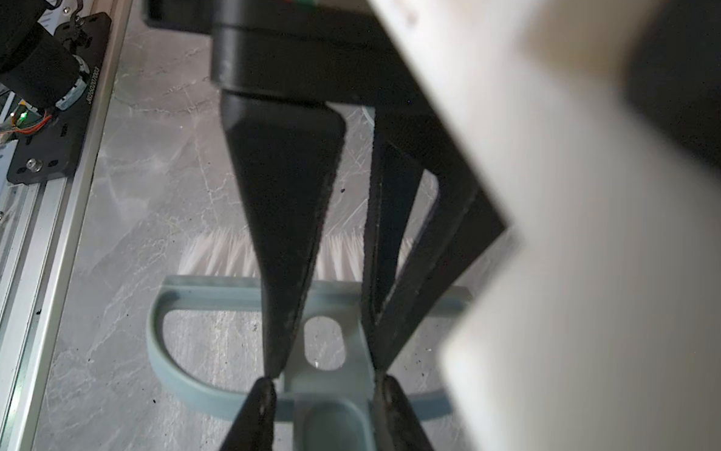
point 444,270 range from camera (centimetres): 10
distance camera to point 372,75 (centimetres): 7
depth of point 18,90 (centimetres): 35
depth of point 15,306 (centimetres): 32
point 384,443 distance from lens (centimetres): 8
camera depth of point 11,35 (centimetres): 30
